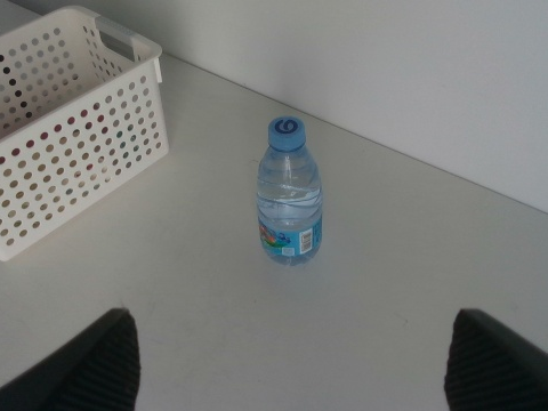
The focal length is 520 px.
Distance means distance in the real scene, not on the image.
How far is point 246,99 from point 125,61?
0.613ft

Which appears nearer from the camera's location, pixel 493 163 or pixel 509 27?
pixel 509 27

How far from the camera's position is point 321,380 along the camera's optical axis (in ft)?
1.521

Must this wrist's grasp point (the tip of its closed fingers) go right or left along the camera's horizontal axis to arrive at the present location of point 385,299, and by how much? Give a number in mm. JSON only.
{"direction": "right", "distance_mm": 106}

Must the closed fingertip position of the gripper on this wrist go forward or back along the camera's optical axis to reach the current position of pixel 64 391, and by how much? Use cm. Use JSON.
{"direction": "back", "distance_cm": 3.6}

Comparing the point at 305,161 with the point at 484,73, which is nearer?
the point at 305,161

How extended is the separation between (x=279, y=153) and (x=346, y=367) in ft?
0.666

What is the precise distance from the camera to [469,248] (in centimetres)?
55.3

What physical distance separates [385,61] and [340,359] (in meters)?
0.328

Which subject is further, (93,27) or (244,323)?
(93,27)

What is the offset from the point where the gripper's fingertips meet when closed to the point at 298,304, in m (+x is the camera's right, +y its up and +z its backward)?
(0.020, -0.068, -0.400)

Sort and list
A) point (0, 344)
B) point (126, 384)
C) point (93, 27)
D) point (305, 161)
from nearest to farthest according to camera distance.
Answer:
point (126, 384)
point (305, 161)
point (0, 344)
point (93, 27)

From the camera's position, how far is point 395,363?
471 mm

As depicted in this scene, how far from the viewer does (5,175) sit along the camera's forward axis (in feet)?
1.603

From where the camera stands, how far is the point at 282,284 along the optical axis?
53.5 cm

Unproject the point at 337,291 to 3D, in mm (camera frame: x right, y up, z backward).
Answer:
(64, -88, -527)

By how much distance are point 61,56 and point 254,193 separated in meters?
0.315

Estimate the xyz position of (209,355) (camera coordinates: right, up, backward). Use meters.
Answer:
(-0.061, -0.141, -0.486)

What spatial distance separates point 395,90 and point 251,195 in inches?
8.20

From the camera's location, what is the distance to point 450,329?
1.610 feet

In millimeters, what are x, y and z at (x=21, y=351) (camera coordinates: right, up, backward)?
(-244, -141, -499)

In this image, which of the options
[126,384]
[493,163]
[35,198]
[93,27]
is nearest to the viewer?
[126,384]

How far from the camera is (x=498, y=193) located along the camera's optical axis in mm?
603

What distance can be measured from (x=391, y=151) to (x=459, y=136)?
0.316 feet

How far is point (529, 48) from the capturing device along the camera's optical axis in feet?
1.564

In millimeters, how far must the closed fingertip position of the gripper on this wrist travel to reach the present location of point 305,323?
395

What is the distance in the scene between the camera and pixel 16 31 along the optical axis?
60.8 centimetres
